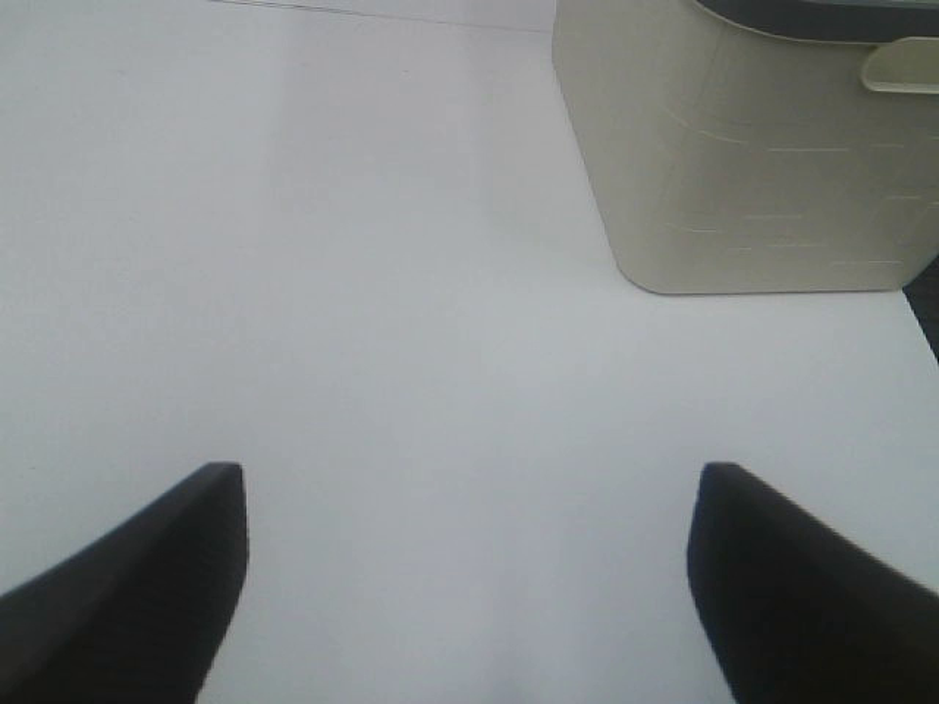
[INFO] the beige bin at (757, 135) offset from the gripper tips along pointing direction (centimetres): 28.8
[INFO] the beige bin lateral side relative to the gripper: right
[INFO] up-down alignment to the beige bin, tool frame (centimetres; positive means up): +2.8
